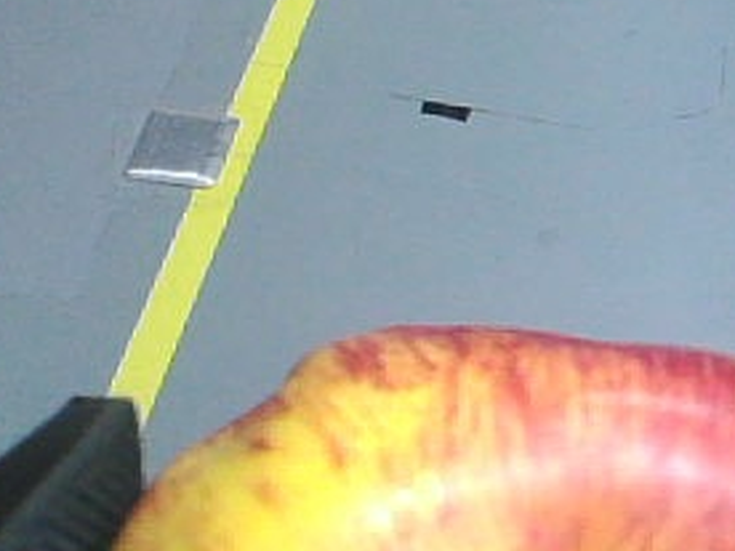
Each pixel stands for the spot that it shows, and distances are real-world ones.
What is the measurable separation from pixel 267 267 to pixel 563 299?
353 millimetres

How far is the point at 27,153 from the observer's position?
68.15 inches

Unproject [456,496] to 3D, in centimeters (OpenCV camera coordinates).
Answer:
(0.7, 1.6, 9.9)

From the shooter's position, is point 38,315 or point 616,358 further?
point 38,315

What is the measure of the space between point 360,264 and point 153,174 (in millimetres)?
306

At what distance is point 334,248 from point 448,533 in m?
1.497

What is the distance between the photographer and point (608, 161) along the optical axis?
1.623 metres

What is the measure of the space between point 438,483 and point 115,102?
1714 millimetres

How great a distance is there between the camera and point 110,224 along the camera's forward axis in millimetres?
1651

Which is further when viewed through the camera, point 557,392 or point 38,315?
point 38,315

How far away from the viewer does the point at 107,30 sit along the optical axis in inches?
72.48

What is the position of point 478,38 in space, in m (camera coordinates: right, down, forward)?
(0.148, -0.322, 1.764)

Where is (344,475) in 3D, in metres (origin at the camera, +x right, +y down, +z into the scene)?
(-0.002, 0.015, 0.100)

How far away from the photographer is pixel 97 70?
5.907ft

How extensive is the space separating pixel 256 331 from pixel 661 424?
1445 mm

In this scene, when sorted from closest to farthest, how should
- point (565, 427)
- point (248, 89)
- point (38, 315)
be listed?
point (565, 427)
point (38, 315)
point (248, 89)

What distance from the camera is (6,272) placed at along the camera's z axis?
5.338 ft

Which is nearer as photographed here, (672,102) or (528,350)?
(528,350)

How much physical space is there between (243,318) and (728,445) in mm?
1461

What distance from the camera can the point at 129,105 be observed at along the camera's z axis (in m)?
1.757

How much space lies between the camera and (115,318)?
5.161 ft

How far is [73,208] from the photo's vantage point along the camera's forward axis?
167.0 centimetres

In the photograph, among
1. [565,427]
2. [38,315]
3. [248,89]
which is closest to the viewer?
[565,427]
